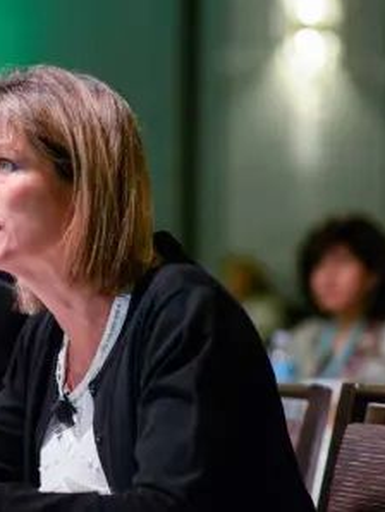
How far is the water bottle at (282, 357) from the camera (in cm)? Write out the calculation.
Edges: (277, 330), (287, 383)
True span ≈ 16.2 cm
Span in the image = √((287 - 277)² + (383 - 330)²) = 54 px
Focal length ≈ 3160 px
Distance = focal length · true span / span in the image = 3160 · 16.2 / 54 = 948.0 cm
